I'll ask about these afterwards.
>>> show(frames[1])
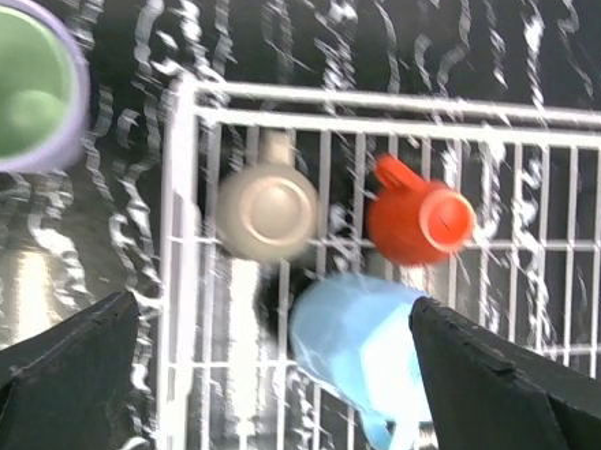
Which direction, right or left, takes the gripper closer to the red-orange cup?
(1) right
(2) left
1
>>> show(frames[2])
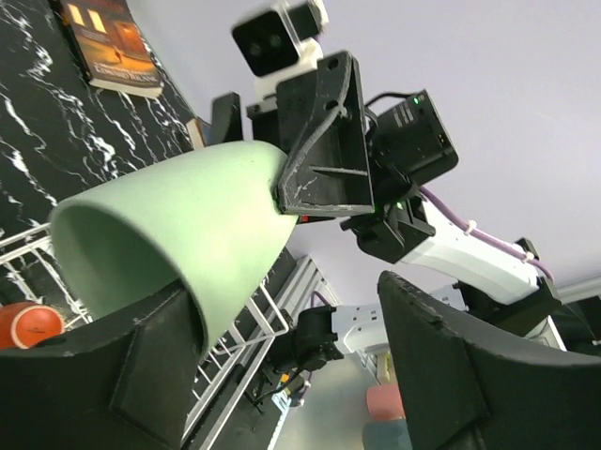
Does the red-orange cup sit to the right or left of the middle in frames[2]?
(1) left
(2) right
1
